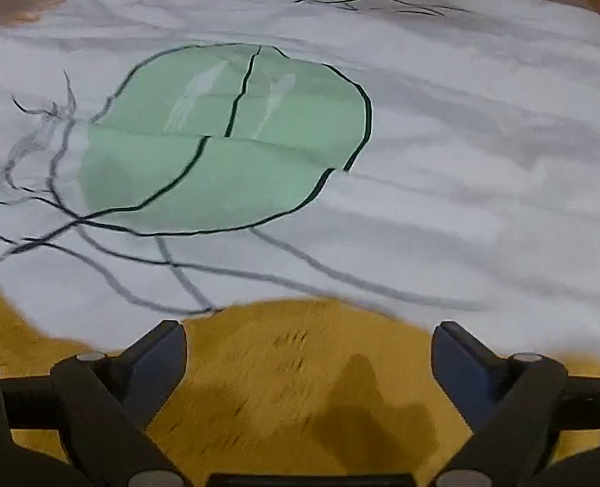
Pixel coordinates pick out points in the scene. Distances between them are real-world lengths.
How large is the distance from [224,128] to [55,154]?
13.7cm

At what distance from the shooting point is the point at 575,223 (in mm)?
270

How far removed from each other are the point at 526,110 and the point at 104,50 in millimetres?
375

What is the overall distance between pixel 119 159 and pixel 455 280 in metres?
0.244

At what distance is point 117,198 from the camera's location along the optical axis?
31.7 cm

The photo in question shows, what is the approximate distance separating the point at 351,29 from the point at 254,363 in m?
0.381

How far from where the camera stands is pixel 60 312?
24.2cm

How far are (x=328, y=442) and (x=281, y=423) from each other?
0.019 m

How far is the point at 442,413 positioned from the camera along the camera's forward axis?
0.182 meters

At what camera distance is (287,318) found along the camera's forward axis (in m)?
0.226

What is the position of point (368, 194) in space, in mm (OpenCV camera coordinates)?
(40, -28, 300)

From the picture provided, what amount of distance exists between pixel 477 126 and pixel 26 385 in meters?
0.328

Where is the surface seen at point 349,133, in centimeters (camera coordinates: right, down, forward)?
(3.2, -7.2, 33.8)

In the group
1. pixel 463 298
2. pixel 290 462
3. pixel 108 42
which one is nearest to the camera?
pixel 290 462

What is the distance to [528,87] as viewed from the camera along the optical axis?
384mm

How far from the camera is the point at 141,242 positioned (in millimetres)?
280

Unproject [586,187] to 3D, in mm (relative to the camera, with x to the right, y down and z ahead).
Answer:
(179, -33, 291)

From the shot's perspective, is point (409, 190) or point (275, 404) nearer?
point (275, 404)

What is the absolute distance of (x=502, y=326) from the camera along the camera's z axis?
22.5 cm

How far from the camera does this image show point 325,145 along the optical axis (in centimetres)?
33.3

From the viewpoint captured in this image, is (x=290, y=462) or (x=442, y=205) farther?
(x=442, y=205)

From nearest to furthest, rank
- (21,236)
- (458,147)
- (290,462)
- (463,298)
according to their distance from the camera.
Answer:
1. (290,462)
2. (463,298)
3. (21,236)
4. (458,147)

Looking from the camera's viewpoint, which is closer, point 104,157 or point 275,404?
point 275,404
